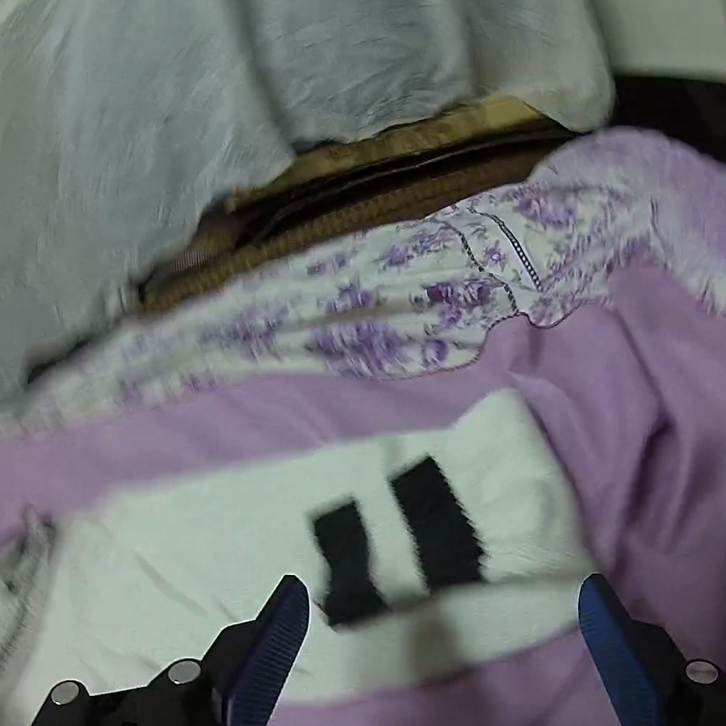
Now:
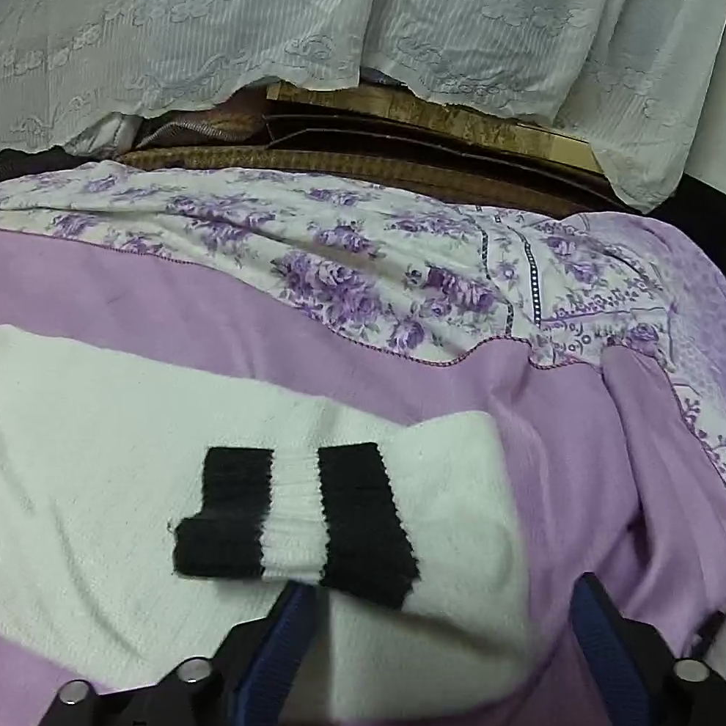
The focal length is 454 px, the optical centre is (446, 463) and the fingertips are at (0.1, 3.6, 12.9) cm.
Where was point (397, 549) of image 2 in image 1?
[468, 536]
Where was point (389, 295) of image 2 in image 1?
[404, 329]
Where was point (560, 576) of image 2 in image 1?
[608, 498]
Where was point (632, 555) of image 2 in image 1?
[671, 456]
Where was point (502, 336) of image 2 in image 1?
[507, 316]
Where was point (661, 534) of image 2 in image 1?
[687, 432]
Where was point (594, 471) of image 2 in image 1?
[616, 397]
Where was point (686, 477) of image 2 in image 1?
[710, 363]
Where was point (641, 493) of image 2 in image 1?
[661, 400]
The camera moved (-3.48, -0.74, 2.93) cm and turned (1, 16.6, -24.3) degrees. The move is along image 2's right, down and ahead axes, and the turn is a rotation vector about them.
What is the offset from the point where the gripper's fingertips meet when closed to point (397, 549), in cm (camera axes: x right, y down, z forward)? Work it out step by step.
Match in image 1: (468, 536)
Lens distortion: small
With the camera's turn undone = (468, 536) rotated by (-1, -16.6, 24.3) degrees = (302, 521)
Shift in x = 302 - 397 = -95 px
Pixels from centre = 302 - 446 = -144 px
Depth = (focal length × move right - pixels from centre × move ahead) / shift = (454 × (-3.48) - (-144) × 2.93) / (-95) = (-1579.92 - (-421.92)) / (-95) = -1158 / (-95) = 12.2 cm
Right of the camera = (x - centre x) × depth / focal length = (397 - 446) × 12.2 / 454 = -1.3 cm
Down from the camera = (y - centre y) × depth / focal length = (549 - 463) × 12.2 / 454 = 2.3 cm
Offset = (right, down, depth) - fingertips = (-1.3, 2.3, 12.2) - (0.1, 3.6, 12.9) = (-1.4, -1.3, -0.7) cm
Would closing now pinch that exact spot? maybe
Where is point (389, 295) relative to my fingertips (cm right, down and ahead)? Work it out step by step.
Match in image 1: (404, 329)
Lens distortion: too large to triangulate
Depth ≈ 22.9 cm
Right of the camera ≈ -3.1 cm
Down from the camera ≈ -8.9 cm
Offset = (right, down, depth) - fingertips = (-3.1, -8.9, 22.9) - (0.1, 3.6, 12.9) = (-3.2, -12.5, 10.0) cm
Would closing now pinch that exact spot? no
